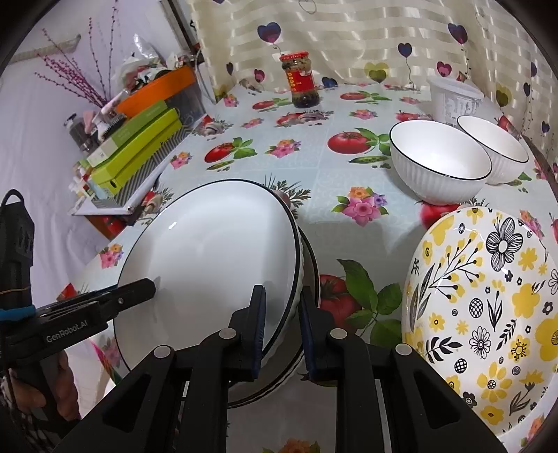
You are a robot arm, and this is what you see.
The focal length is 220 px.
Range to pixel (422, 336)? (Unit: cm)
approx. 11.1 cm
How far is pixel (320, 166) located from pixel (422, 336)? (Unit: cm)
approx. 23.2 cm
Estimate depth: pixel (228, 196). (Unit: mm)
approx. 185 mm
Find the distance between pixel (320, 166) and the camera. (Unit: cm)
approx. 27.2 cm
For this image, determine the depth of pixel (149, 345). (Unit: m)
approx. 0.136 m
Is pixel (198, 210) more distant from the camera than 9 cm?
yes
